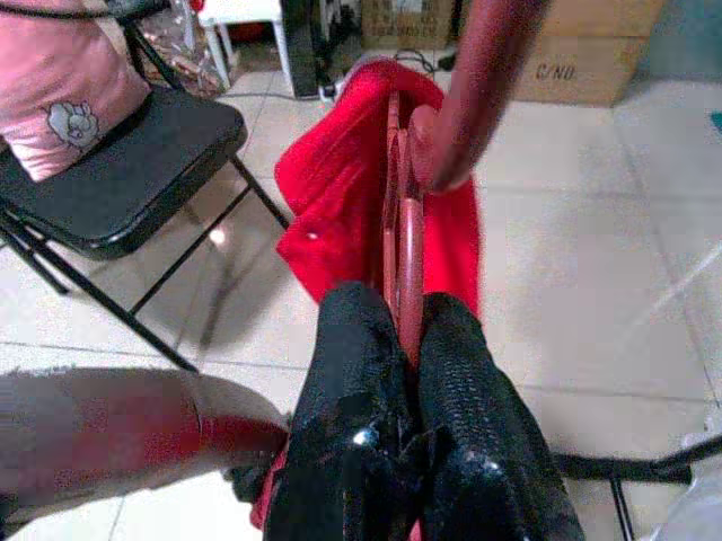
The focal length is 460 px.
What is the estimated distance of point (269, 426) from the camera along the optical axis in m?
0.48

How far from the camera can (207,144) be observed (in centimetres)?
80.5

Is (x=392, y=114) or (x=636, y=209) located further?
(x=636, y=209)

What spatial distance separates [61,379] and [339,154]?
0.25 m

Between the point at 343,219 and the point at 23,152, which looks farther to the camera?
the point at 23,152

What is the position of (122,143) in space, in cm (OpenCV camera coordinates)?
(-44.1, -22.9, 82.2)

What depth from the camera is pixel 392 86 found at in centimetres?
13.9

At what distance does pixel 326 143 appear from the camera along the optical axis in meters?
0.15

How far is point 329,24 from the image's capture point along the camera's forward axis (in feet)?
4.59

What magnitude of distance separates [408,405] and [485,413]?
1.1 centimetres

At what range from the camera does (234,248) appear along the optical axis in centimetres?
112.3

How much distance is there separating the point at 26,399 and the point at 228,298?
0.80 m

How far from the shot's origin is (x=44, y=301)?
43.61 inches

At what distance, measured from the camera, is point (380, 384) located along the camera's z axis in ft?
0.21

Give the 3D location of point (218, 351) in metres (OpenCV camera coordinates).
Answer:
(-0.310, 0.177, 0.968)

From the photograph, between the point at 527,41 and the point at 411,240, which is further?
the point at 411,240

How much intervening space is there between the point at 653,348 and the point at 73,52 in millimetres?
1181

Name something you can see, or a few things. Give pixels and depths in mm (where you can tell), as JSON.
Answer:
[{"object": "pink cushion", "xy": [63, 85], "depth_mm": 730}, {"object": "black folding chair", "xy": [119, 168]}]
